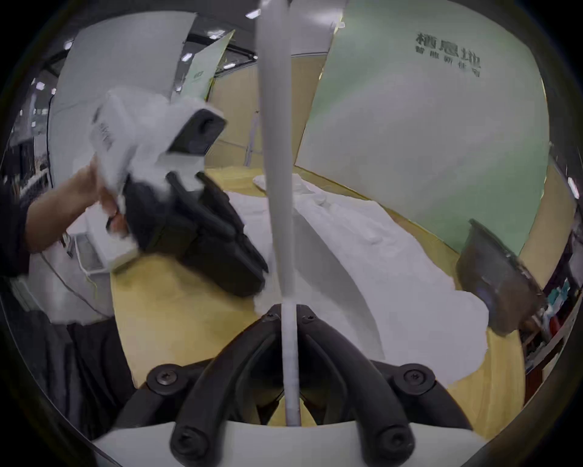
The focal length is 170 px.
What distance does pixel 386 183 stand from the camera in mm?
596

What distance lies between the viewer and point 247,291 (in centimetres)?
13.0

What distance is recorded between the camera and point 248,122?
104.8cm

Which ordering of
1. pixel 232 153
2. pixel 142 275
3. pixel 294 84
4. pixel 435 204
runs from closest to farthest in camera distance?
pixel 142 275 < pixel 435 204 < pixel 294 84 < pixel 232 153

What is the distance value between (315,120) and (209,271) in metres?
0.85

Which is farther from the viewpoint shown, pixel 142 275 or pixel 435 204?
pixel 435 204

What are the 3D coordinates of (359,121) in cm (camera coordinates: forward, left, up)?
(59.0, -28.7, 47.4)

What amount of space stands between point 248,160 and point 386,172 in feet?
3.02

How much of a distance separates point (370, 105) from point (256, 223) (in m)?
0.69

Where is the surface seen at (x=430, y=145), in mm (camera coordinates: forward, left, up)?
(439, -507, 323)

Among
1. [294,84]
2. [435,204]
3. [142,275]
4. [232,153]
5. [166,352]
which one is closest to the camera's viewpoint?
[166,352]

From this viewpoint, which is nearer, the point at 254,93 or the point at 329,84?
the point at 329,84

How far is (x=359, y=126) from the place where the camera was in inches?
23.52

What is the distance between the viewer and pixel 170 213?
0.09m

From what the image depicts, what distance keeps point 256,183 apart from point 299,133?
494 millimetres

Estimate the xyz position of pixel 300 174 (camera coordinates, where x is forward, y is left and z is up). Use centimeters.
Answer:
(76.3, -4.1, 27.1)

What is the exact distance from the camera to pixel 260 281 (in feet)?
0.42

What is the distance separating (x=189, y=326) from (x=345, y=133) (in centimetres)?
80.8

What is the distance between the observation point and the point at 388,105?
0.49 metres

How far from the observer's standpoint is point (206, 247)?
0.11 metres

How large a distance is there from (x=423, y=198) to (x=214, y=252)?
2.267 ft

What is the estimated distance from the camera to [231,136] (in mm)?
1231

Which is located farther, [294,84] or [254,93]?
[254,93]
